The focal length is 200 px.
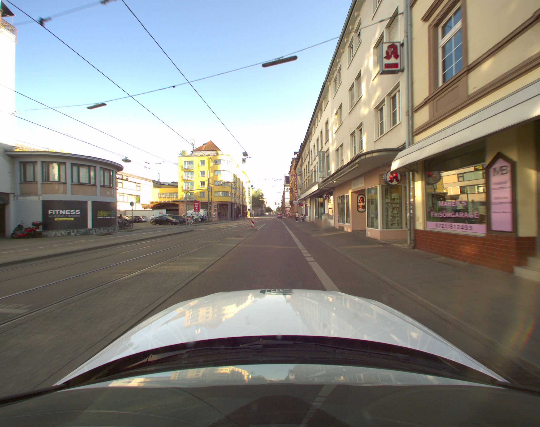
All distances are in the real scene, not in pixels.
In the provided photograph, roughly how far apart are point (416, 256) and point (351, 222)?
25.2 feet

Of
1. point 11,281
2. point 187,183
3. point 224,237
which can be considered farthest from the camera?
point 187,183

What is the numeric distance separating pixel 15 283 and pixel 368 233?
13161 millimetres

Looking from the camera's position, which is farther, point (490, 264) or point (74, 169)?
point (74, 169)

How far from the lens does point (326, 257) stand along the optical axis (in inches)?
274

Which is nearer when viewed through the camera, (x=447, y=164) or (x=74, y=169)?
(x=447, y=164)

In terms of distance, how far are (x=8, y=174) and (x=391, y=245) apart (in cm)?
2667

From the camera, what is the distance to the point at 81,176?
17288mm

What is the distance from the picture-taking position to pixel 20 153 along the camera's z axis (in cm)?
1545

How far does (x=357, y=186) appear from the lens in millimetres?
12509

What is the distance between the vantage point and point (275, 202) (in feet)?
257

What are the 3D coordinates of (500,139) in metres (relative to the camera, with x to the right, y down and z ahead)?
(5.07, -1.62, 4.53)

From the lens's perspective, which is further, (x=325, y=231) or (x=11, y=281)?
(x=325, y=231)

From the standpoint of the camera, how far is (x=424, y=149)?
5.56 metres

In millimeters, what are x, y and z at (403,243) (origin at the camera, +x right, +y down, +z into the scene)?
(5462, 1276, 8545)

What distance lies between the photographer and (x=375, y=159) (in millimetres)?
8588

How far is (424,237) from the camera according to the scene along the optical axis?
6845 millimetres

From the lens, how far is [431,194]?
7107 mm

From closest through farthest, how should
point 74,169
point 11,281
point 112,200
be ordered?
point 11,281, point 74,169, point 112,200

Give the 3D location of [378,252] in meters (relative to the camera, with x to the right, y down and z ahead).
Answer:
(3.69, 1.41, 7.14)

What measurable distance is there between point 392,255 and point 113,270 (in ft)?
28.7

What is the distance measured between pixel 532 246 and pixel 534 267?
490mm

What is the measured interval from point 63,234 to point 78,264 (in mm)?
13940
